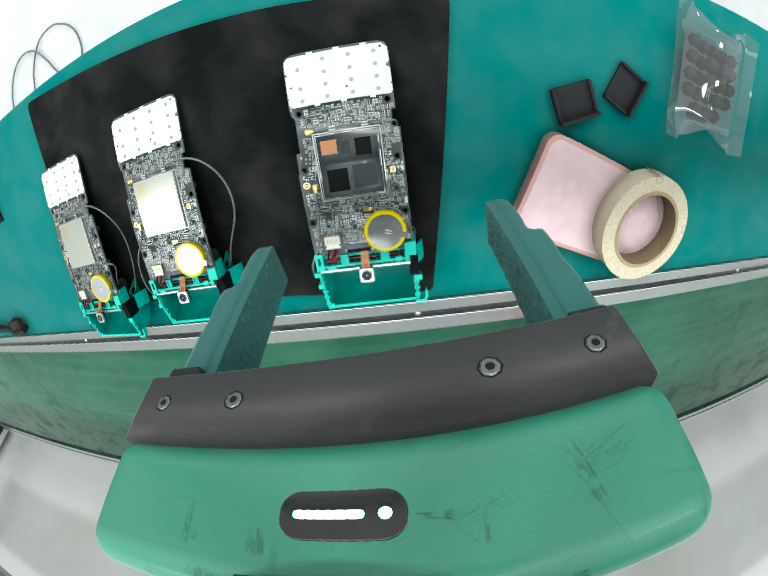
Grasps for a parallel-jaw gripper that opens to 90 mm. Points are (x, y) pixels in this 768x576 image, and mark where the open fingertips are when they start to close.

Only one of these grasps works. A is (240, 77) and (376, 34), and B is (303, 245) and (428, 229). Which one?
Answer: B

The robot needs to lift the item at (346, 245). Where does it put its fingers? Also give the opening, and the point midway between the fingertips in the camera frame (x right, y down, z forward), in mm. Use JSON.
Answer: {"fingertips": [[289, 195], [424, 171]], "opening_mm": 84, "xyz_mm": [-17, -64, 206]}

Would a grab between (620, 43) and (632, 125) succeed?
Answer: No

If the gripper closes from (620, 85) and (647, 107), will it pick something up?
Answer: Yes

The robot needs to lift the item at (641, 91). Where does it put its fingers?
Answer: [[604, 62], [643, 112]]

